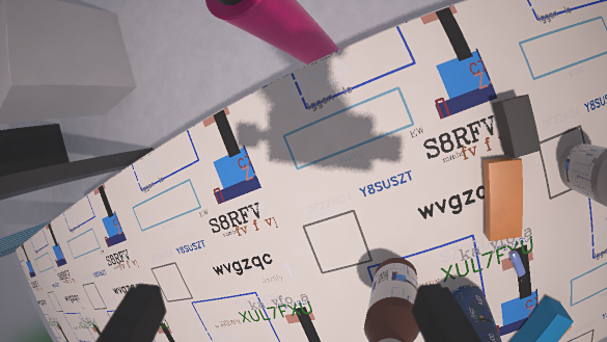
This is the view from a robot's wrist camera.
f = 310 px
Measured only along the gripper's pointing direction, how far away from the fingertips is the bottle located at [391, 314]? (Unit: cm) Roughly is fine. About 10 centimeters
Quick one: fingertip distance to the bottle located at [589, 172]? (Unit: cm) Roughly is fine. About 30 centimeters
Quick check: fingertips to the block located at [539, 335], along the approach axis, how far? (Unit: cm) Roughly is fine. About 9 centimeters
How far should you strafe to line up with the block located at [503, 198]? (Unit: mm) 229 millimeters right
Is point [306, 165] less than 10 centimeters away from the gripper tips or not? No
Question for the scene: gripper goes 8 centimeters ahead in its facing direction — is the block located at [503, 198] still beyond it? Yes
